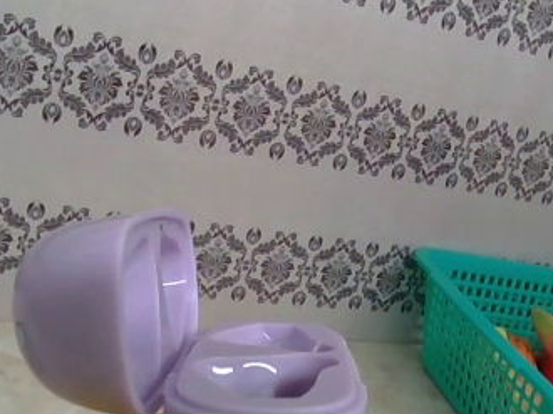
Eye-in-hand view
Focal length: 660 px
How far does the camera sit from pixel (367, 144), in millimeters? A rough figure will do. Close to 573 mm.
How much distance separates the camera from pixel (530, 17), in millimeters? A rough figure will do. 579 mm, roughly.
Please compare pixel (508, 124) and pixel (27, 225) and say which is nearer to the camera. Pixel (27, 225) is nearer the lens.
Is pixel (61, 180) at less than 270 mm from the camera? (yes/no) no
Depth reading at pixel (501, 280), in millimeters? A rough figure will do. About 656 mm from the camera.
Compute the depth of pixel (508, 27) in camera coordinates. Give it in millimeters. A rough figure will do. Roughly 576 mm from the viewpoint.
